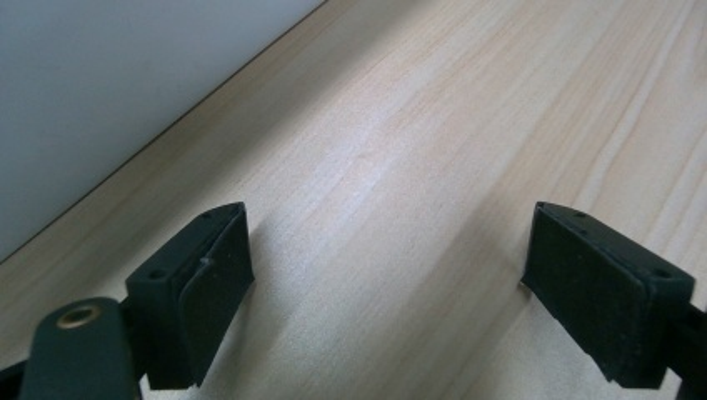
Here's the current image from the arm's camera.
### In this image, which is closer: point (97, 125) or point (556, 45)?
point (97, 125)

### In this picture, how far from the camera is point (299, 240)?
106 mm

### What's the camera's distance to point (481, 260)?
106 mm

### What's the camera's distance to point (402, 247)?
106 mm

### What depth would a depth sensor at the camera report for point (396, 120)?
121 mm

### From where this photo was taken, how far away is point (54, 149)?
86 mm

